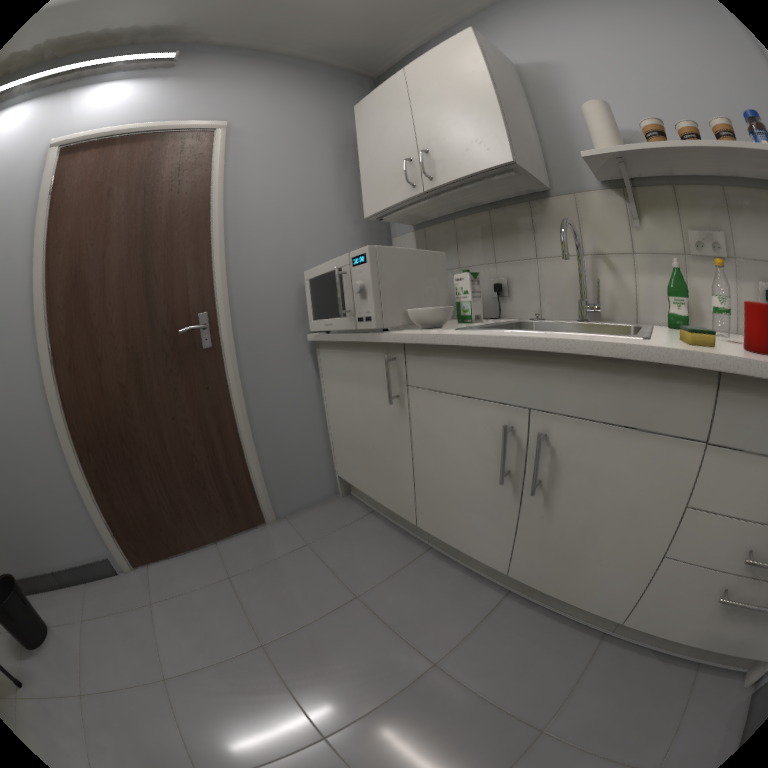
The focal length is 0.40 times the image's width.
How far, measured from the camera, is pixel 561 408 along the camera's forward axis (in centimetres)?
60.3

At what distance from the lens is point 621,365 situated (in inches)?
18.75

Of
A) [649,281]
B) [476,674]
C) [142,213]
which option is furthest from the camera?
[142,213]

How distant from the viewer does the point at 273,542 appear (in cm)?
126.7

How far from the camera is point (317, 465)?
1.570 meters

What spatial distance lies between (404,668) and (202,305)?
1.520m

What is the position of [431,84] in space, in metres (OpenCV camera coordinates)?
(0.193, -1.218, 0.812)

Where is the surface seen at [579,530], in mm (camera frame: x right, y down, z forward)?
(488, 366, 597)

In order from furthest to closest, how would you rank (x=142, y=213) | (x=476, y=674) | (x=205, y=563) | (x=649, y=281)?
(x=205, y=563) → (x=142, y=213) → (x=649, y=281) → (x=476, y=674)

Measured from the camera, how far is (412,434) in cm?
103.0

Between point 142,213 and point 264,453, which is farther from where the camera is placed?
point 264,453

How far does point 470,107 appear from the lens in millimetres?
748

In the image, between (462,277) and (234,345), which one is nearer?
(462,277)

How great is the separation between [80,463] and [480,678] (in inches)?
65.06

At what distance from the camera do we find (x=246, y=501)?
1.332 meters

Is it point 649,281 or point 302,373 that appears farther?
point 302,373

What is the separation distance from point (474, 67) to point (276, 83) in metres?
1.116

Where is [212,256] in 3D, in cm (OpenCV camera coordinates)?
(-73.6, -54.7, 109.7)

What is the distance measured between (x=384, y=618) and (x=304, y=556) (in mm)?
488

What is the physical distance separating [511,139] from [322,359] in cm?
121.1

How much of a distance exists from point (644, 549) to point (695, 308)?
2.589 feet

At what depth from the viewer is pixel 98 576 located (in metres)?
0.799

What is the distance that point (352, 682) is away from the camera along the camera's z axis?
0.595 meters
